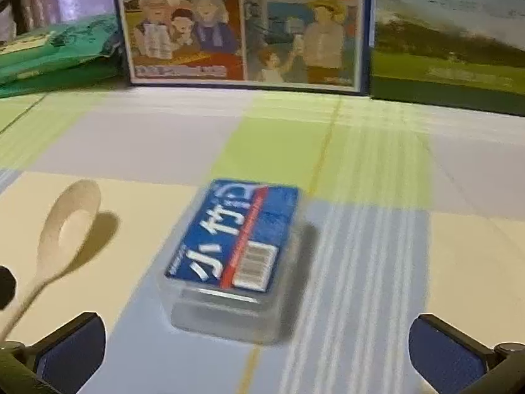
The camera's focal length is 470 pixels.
Tell me how wide the blue label seen at [234, 239] is. Give it in cm. Round it. Spell it out. -> Five centimetres.
Between the spoon seen at [74, 213] and the blue label seen at [234, 239], which is nearer the lens? -> The blue label.
